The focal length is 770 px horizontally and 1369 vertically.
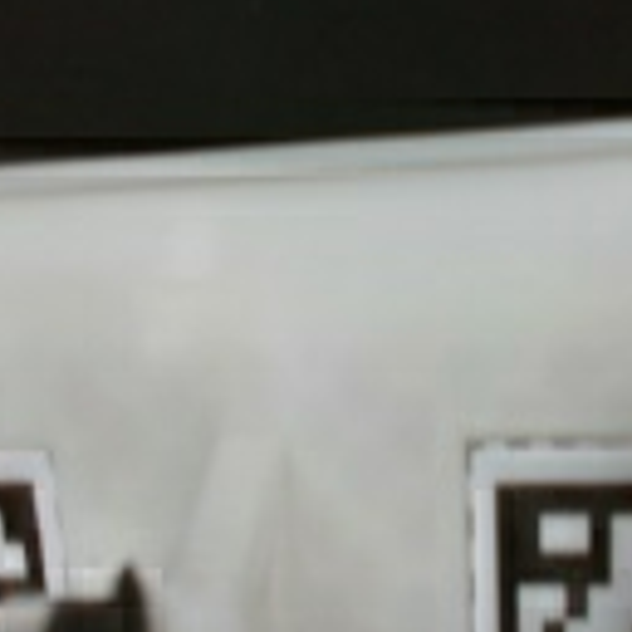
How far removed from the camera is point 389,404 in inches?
3.33

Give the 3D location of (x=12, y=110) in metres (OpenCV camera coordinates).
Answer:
(-0.038, -0.015, 0.099)

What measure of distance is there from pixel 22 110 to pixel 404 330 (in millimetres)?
51

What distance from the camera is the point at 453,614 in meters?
0.088

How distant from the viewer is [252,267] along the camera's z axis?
0.278 ft

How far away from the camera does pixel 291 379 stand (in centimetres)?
8.6

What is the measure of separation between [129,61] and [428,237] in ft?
0.130

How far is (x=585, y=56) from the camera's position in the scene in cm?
8.5

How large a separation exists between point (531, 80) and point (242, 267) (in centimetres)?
3.5

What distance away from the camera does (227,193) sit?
0.275 feet

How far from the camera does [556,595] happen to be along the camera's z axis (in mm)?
85

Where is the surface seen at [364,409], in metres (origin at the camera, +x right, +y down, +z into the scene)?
(0.005, 0.006, 0.085)

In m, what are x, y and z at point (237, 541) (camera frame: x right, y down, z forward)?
(-0.008, 0.012, 0.077)

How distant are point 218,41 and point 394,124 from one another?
22 millimetres

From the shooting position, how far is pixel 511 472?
83mm

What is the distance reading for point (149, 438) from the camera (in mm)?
91
